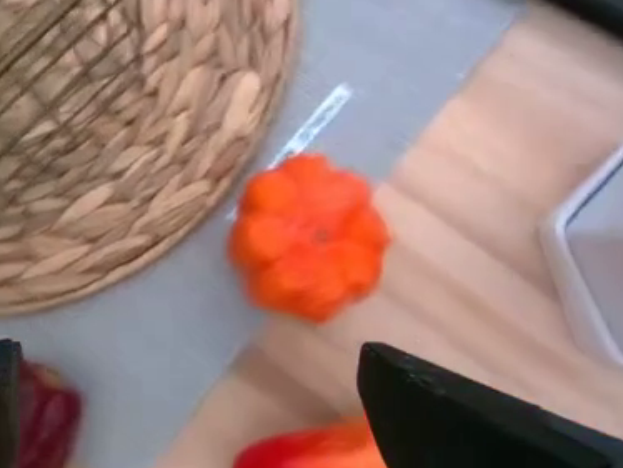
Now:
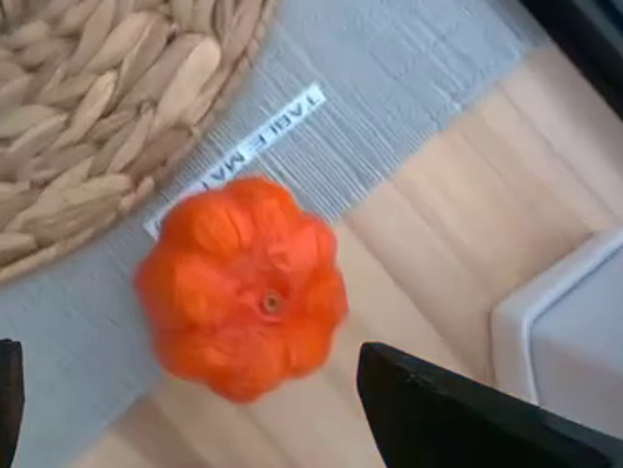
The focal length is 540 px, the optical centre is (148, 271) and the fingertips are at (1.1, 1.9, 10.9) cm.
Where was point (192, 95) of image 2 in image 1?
[245, 114]
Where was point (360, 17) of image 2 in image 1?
[366, 27]
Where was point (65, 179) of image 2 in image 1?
[164, 191]
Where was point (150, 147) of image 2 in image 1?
[221, 157]
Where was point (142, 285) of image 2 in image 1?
[231, 254]
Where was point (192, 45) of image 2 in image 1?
[238, 80]
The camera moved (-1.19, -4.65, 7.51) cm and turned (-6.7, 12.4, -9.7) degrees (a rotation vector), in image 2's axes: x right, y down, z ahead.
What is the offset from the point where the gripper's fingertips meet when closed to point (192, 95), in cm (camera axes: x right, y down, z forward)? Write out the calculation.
Same point in image 1: (245, 114)
Lens distortion: small
With the camera's turn undone = (245, 114) rotated by (6.7, -12.4, 9.7) degrees = (160, 56)
Shift in y = 56 - 95 = -39 px
Pixels from centre = 56 - 271 = -215 px
Depth = (focal length * move down - pixels from centre * move ahead) / shift = (540 * (-4.65) - (-215) * 7.51) / (-39) = (-2511 - (-1614.65)) / (-39) = -896.35 / (-39) = 23.0 cm
Right of the camera = (x - centre x) * depth / focal length = (192 - 148) * 23.0 / 540 = 1.9 cm
Down from the camera = (y - centre y) * depth / focal length = (95 - 271) * 23.0 / 540 = -7.5 cm
Offset = (right, down, depth) - fingertips = (1.9, -7.5, 23.0) - (1.1, 1.9, 10.9) = (0.8, -9.4, 12.1) cm
Is that point where the fingertips would close? no
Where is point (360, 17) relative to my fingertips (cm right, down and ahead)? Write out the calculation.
Same point in image 1: (366, 27)
Lens distortion: small
With the camera's turn undone = (366, 27) rotated by (6.7, -12.4, 9.7) degrees = (289, -2)
Shift in x = 289 - 360 = -71 px
Pixels from centre = 289 - 148 = 141 px
Depth = (focal length * move right - pixels from centre * move ahead) / shift = (540 * (-1.19) - 141 * 7.51) / (-71) = (-642.6 - 1058.91) / (-71) = -1701.51 / (-71) = 24.0 cm
Right of the camera: about 9.5 cm
Down from the camera: about -11.4 cm
Offset = (right, down, depth) - fingertips = (9.5, -11.4, 24.0) - (1.1, 1.9, 10.9) = (8.4, -13.3, 13.1) cm
Is that point where the fingertips would close? no
